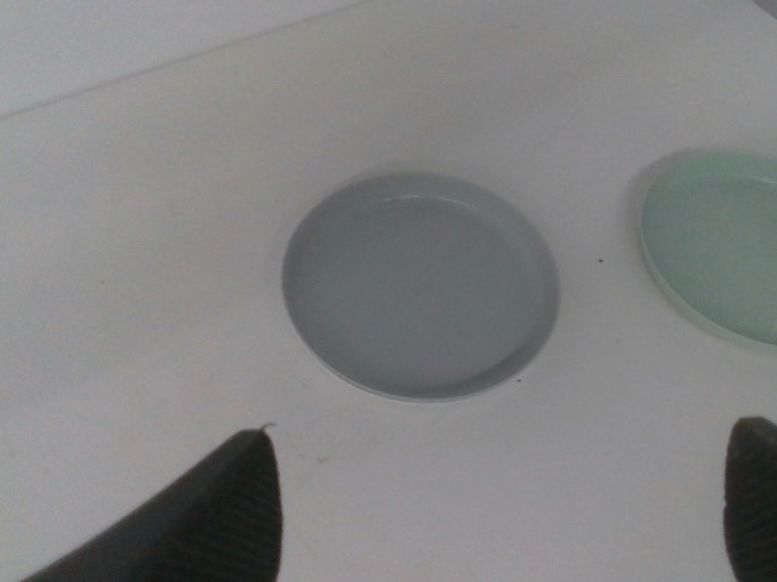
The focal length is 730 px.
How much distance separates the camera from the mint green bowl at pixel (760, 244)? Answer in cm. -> 56.9 cm.
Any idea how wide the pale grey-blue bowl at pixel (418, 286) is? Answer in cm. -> 18.5 cm.
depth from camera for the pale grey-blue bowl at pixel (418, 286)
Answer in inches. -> 19.9 in.
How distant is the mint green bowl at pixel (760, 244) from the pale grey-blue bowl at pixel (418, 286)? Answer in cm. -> 26.8 cm.
